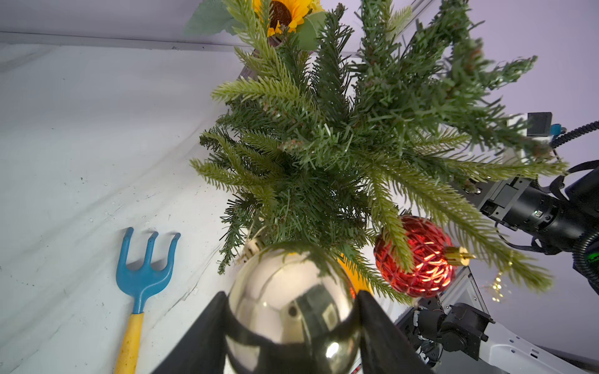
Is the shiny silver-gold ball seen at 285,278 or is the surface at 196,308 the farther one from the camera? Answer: The surface at 196,308
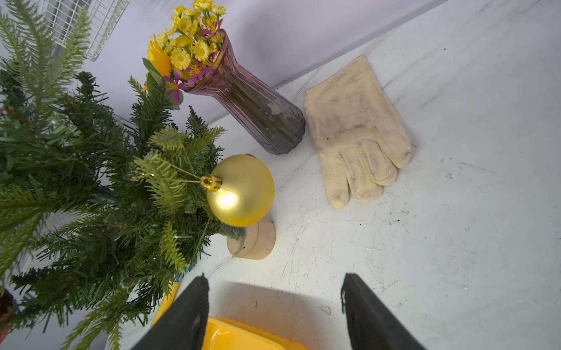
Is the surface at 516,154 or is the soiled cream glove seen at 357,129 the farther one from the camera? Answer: The soiled cream glove seen at 357,129
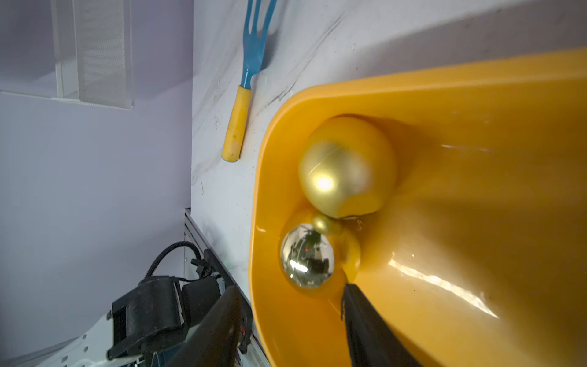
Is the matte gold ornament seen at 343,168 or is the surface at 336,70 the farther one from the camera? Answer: The surface at 336,70
